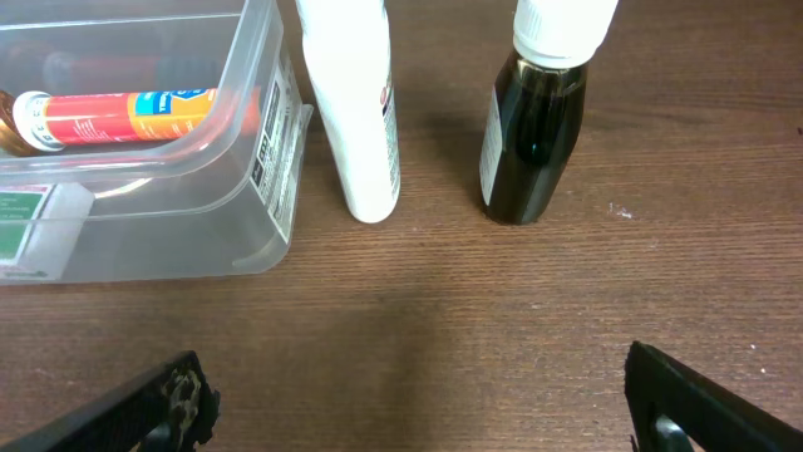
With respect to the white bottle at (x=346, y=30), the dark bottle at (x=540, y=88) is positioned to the right in the frame.
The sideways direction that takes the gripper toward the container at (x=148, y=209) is left.
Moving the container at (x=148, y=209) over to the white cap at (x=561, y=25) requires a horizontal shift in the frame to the right.
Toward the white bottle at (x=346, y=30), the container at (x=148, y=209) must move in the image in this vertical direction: up.
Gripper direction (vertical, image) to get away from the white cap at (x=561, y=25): down.
